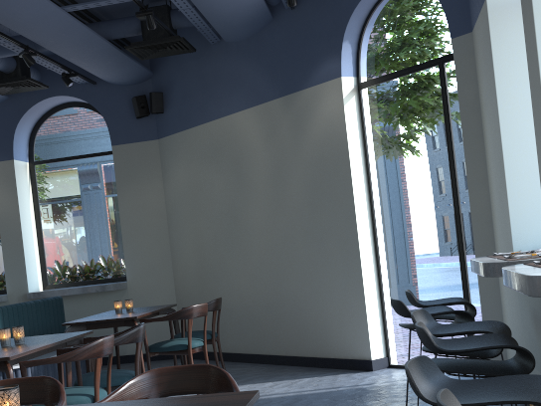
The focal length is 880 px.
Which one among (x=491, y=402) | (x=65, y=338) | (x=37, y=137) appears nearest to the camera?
(x=491, y=402)

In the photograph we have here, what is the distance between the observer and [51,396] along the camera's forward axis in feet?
11.3

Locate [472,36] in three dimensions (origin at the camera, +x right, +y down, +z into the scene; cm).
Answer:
(154, -126, 694)

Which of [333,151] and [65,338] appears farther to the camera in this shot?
[333,151]

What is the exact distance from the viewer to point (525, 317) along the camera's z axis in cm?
563

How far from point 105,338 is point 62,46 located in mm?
4264

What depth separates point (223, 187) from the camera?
31.8 feet

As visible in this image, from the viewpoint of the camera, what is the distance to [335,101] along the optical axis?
26.9 feet

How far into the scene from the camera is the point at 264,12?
334 inches

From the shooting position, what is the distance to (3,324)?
7929mm

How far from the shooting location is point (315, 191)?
27.8 ft

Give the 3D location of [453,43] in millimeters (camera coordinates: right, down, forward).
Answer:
(1426, -1238, 7093)

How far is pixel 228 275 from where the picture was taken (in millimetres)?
9729

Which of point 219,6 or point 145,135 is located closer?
point 219,6

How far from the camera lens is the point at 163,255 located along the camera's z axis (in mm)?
10683

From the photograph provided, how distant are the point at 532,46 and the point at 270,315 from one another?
17.1ft

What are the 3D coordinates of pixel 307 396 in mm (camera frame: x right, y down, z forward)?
(299, 1545, 6985)

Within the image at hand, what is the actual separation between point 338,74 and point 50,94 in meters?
4.37

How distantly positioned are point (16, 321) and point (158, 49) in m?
3.15

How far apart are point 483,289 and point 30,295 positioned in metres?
5.91

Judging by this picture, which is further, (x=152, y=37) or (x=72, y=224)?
(x=72, y=224)

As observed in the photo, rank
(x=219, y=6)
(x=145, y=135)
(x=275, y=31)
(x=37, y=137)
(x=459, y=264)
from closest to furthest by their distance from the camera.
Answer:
(x=459, y=264) → (x=219, y=6) → (x=275, y=31) → (x=145, y=135) → (x=37, y=137)

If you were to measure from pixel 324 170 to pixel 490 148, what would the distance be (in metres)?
2.14
